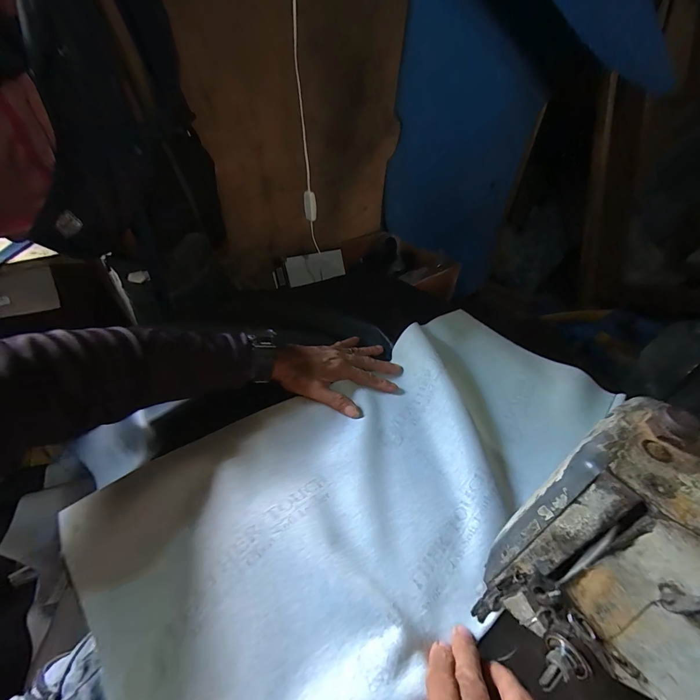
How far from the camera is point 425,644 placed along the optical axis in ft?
0.888

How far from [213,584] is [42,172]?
23.73 inches

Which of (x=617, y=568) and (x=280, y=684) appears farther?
(x=280, y=684)

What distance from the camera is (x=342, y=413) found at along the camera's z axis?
1.472ft

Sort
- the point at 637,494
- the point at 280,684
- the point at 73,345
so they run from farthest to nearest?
the point at 73,345
the point at 280,684
the point at 637,494

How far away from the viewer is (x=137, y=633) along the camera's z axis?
283mm

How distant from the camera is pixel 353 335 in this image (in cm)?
57.2

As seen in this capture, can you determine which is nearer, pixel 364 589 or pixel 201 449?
pixel 364 589

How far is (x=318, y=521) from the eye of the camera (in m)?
0.332

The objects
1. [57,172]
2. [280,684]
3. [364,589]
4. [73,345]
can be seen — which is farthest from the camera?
[57,172]

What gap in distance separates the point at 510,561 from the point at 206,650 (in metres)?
0.243

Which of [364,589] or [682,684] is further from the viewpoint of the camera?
[364,589]

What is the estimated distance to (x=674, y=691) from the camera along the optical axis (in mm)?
146

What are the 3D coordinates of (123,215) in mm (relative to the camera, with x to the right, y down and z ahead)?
(-439, -260, 669)

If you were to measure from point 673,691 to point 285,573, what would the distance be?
24.5 cm

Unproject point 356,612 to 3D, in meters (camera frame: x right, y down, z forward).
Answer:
(0.005, 0.210, 0.276)

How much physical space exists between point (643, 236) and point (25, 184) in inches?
97.05

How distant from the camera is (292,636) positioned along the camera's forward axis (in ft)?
0.876

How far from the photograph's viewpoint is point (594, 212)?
1.963 meters

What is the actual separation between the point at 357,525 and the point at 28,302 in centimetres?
72.6

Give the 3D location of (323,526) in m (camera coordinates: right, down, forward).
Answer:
(-0.026, 0.168, 0.329)

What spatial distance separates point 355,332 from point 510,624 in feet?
1.319

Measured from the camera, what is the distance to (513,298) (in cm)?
228.3
